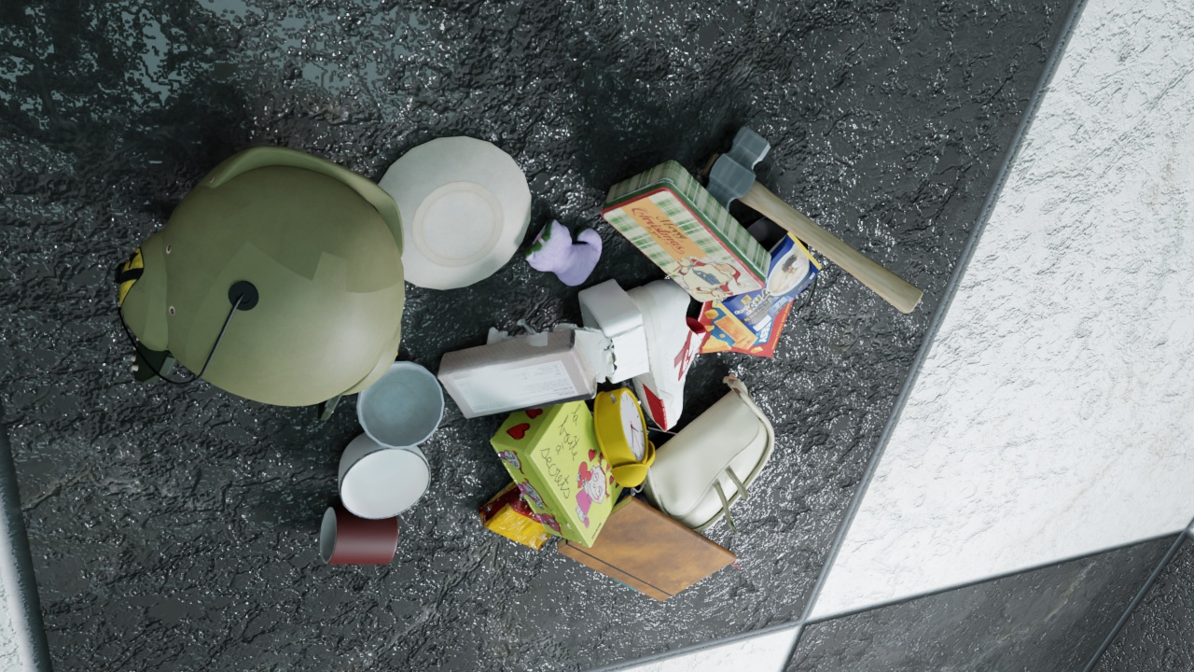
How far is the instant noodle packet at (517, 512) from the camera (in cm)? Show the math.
Edges: (499, 490), (538, 549)
True size ≈ 10.4 cm
Size in the image = √((538 − 499)² + (549 − 490)²) = 71 px
Focal length ≈ 860 px
Depth = focal length × true size / size in the image = 860 × 10.4 / 71 = 126.0 cm
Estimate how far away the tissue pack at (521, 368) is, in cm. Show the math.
Edges: (437, 376), (600, 349)
True size ≈ 20.7 cm
Size in the image = √((600 − 437)² + (376 − 349)²) = 165 px
Depth = focal length × true size / size in the image = 860 × 20.7 / 165 = 107.9 cm
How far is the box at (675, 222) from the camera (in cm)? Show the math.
Edges: (627, 178), (745, 292)
True size ≈ 20.1 cm
Size in the image = √((745 − 627)² + (292 − 178)²) = 164 px
Depth = focal length × true size / size in the image = 860 × 20.1 / 164 = 105.4 cm
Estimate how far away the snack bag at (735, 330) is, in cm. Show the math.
Edges: (698, 319), (787, 318)
True size ≈ 12.8 cm
Size in the image = √((787 − 698)² + (319 − 318)²) = 89 px
Depth = focal length × true size / size in the image = 860 × 12.8 / 89 = 123.7 cm
